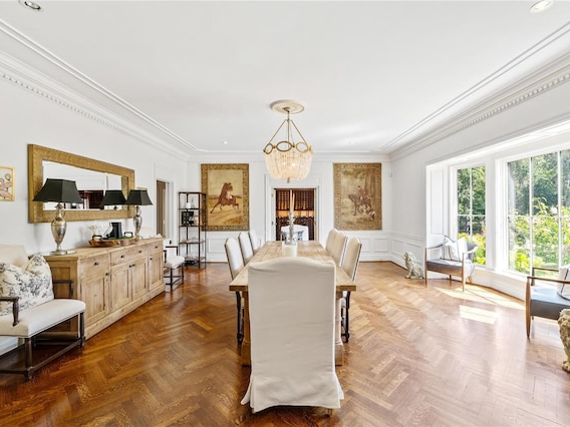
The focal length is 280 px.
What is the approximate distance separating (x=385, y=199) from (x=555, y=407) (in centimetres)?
553

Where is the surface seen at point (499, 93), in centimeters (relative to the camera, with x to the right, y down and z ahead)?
(252, -141, 325)

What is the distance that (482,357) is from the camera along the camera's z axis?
246cm

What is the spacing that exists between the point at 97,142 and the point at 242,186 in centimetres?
343

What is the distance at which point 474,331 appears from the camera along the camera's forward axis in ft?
9.79

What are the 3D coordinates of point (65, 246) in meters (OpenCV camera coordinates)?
(-2.56, 0.38, 3.39)

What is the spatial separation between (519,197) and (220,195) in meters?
5.85

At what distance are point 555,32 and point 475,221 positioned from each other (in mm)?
3411

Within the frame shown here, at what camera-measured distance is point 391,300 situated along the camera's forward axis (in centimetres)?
405

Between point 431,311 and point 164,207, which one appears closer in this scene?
point 431,311

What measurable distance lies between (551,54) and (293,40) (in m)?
2.31

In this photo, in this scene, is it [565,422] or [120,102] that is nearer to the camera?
[565,422]

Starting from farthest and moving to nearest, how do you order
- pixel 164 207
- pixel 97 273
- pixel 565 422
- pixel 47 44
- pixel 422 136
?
1. pixel 164 207
2. pixel 422 136
3. pixel 97 273
4. pixel 47 44
5. pixel 565 422

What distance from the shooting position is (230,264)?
9.41 ft

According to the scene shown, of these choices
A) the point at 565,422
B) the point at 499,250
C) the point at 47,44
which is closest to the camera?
the point at 565,422

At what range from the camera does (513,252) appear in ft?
14.0

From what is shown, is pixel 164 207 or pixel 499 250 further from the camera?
pixel 164 207

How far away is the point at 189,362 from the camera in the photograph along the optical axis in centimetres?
250

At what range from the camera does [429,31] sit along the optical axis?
85.3 inches

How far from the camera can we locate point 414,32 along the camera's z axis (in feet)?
7.16

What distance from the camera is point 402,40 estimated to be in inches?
90.1

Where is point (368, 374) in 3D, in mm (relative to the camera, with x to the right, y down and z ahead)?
(675, 1291, 2246)

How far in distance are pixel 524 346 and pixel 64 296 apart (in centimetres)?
448
